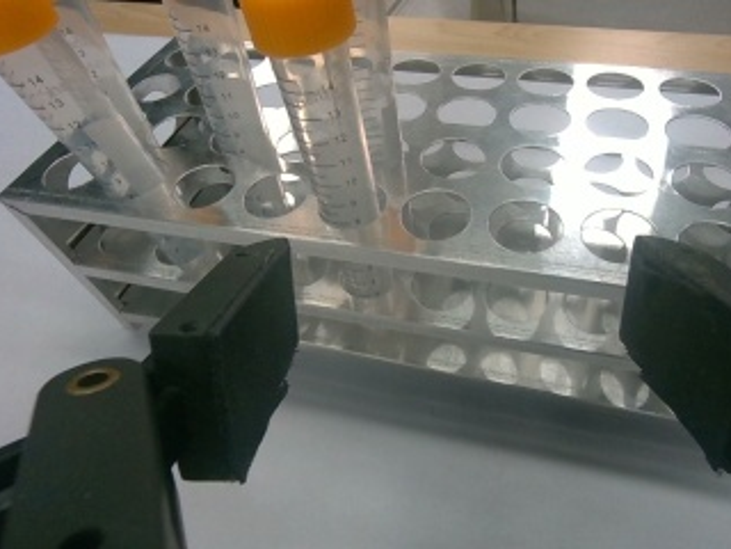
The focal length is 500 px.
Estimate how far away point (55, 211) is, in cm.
14.8
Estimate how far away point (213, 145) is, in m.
0.16
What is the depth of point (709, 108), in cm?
15.6
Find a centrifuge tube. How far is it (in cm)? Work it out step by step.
Location: (227, 97)
Opposite edges: (207, 109), (255, 94)
Span in pixels = √((255 − 207)² + (109 − 94)²) = 50 px
Actual span ≈ 1.5 cm
Distance from the camera = focal length × actual span ÷ span in pixels = 500 × 1.5 ÷ 50 = 15.0 cm
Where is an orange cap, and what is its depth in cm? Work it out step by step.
Location: (298, 28)
Opposite edges: (250, 28), (352, 28)
Span in pixels = 352 − 250 = 102 px
Actual span ≈ 2.0 cm
Distance from the camera = focal length × actual span ÷ span in pixels = 500 × 2.0 ÷ 102 = 9.8 cm
